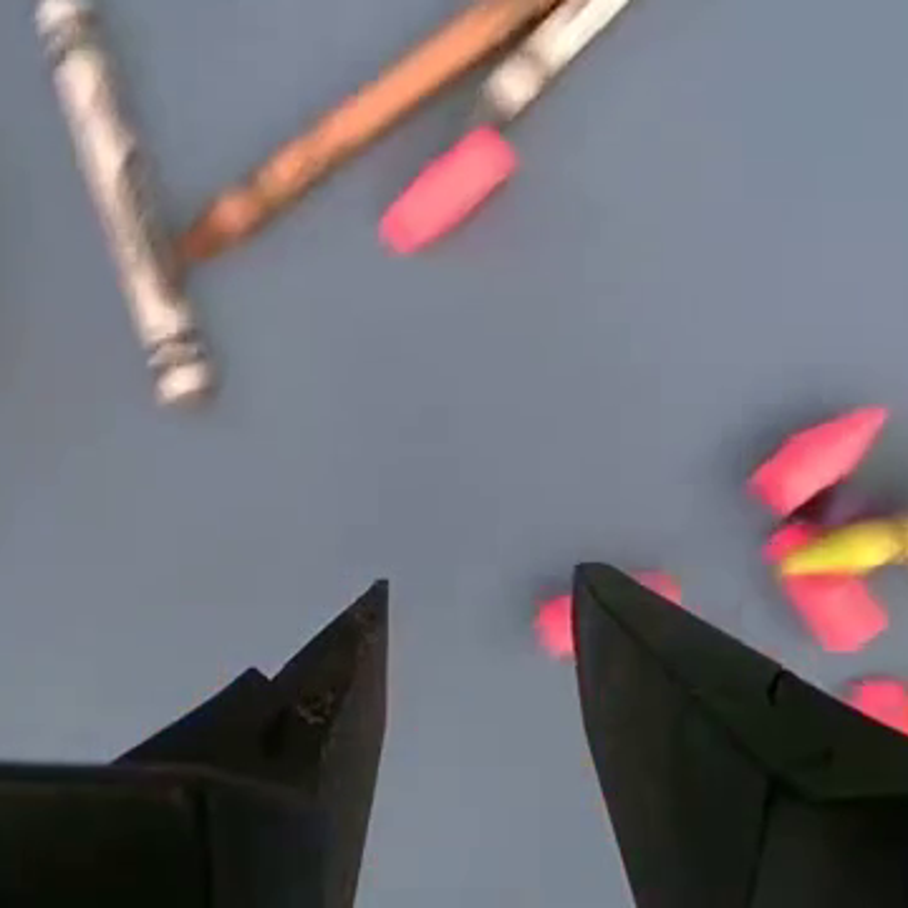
- What would you say the width of the pink stub at (465, 175) is in metres?
- About 0.012 m.
- What's the end-to-end length of the pink stub at (465, 175) in metres?
- About 0.029 m.
- Work out how far the grey crayon at (172, 356) is from the camera's viewpoint. Use metres.
- About 0.159 m.
